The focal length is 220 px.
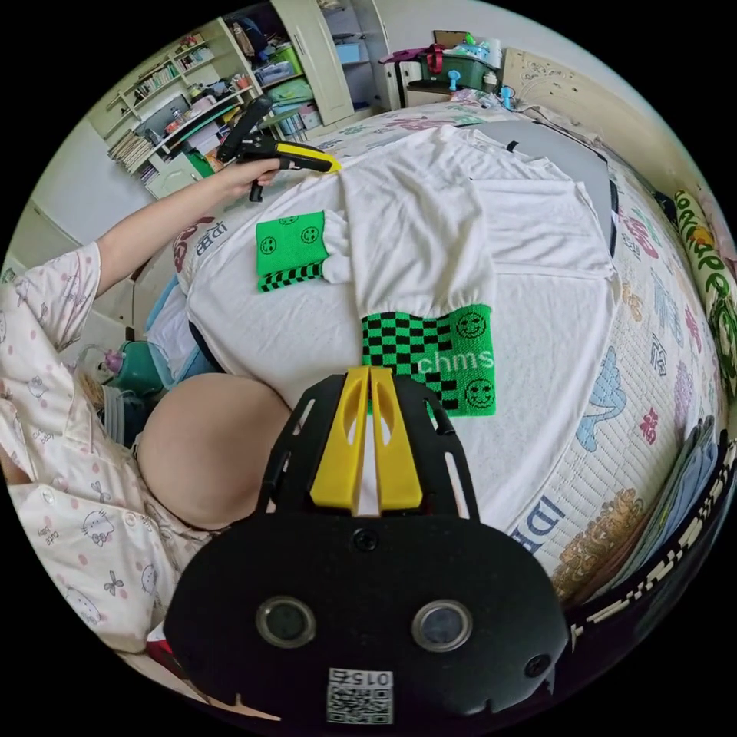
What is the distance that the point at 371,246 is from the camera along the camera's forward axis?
322 mm

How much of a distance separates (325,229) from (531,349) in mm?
372

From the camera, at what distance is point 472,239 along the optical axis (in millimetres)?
291

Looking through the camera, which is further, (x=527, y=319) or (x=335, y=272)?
(x=335, y=272)

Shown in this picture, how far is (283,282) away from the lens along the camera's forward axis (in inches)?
12.81

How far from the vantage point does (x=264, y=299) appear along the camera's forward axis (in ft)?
1.110

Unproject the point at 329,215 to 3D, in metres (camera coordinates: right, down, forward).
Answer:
(-0.072, -0.292, 0.327)

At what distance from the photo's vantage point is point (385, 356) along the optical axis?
268 millimetres

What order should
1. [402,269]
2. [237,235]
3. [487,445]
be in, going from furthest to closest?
[237,235] > [402,269] > [487,445]

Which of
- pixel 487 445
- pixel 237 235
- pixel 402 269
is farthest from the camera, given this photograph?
pixel 237 235

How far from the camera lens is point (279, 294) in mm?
334

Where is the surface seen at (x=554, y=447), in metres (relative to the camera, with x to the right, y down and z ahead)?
(0.245, 0.093, 0.216)

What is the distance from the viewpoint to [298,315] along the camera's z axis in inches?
12.36

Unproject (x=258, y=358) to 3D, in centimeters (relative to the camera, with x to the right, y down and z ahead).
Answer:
(-17.3, -2.9, 31.2)

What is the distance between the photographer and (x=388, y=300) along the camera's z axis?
11.40 inches

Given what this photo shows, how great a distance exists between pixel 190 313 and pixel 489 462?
2.208 ft

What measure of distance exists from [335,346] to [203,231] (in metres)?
0.704

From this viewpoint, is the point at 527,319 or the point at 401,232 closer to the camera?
the point at 527,319

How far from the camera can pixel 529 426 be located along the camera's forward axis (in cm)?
21.9

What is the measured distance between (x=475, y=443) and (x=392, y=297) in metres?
0.217

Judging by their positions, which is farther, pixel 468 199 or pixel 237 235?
pixel 237 235

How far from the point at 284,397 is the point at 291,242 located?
262 millimetres

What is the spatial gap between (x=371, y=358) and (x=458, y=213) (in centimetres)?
31.5
